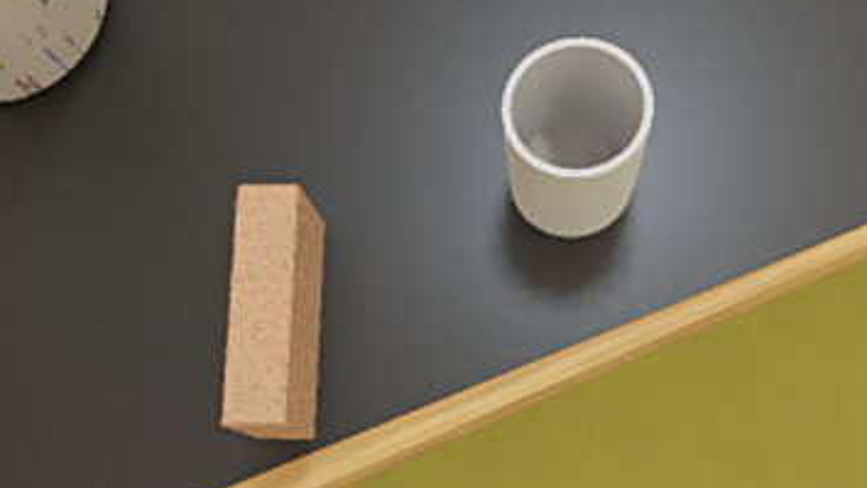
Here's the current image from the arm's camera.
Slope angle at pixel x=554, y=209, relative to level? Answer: 89°
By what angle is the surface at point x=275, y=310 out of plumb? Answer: 88°
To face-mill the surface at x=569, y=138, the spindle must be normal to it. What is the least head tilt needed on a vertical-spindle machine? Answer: 1°
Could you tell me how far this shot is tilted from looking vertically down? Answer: 18°
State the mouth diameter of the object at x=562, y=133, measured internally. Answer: 3.2 centimeters
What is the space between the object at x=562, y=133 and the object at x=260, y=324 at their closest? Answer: 5.4 centimeters
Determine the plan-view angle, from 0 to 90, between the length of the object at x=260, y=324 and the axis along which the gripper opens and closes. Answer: 88°
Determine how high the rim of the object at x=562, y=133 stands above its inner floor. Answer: 4.5 centimeters
